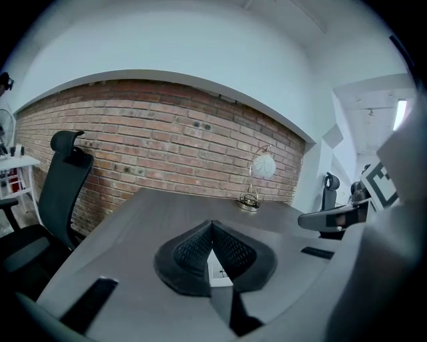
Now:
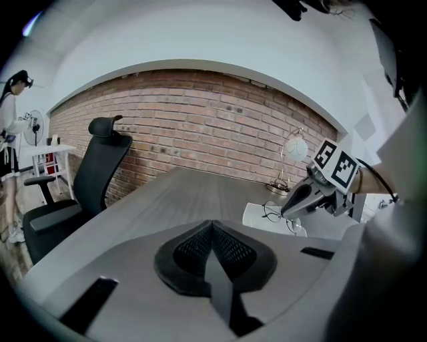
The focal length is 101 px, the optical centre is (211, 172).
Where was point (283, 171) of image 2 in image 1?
[252, 185]
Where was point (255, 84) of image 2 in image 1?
[225, 99]
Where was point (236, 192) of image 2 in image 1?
[204, 216]
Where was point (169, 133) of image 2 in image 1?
[133, 151]
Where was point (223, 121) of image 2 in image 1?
[190, 138]
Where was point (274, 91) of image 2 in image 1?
[244, 106]
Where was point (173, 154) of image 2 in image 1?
[138, 174]
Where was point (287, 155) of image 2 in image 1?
[256, 172]
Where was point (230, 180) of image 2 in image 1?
[199, 199]
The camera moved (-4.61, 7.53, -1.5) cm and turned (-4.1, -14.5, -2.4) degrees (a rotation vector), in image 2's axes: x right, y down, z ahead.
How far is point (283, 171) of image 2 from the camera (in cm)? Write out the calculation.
In image 1: (252, 185)
Lens distortion: too large to triangulate
Depth by eye: about 67.6 cm
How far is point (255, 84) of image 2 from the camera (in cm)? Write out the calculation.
In image 1: (225, 99)
Lens distortion: too large to triangulate
Depth by eye: about 53.3 cm
